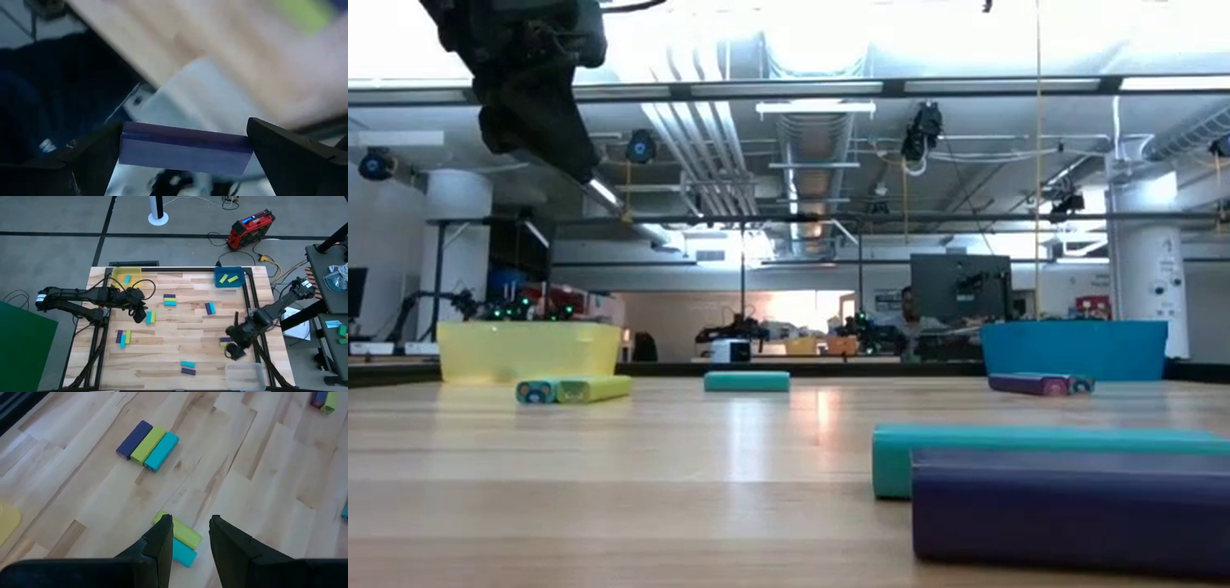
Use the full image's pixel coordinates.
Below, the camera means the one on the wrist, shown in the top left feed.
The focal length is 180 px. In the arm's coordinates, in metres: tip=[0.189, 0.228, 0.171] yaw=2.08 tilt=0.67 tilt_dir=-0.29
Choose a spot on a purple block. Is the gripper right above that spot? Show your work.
Purple block: at (185, 148)
Spot straight below the gripper: (190, 127)
Gap right in the image ≈ 0.003 m
Gap up in the image ≈ 0.002 m
Image right, in the arm's axes = (cos(yaw), sin(yaw)) = (cos(2.08), sin(2.08)) = (-0.487, 0.873)
Image up, in the arm's axes = (-sin(yaw), cos(yaw)) = (-0.873, -0.487)
Move = gap right × image right + gap up × image up = 0.003 × (-0.487, 0.873) + 0.002 × (-0.873, -0.487) = (-0.003, 0.002) m
Goal = tip + move = (0.189, 0.228) + (-0.003, 0.002) = (0.186, 0.230) m
Length of the move = √((-0.003)² + 0.002²) = 0.004 m
Lined up (within 0.02 m)? 0.004 < 0.02, so yes
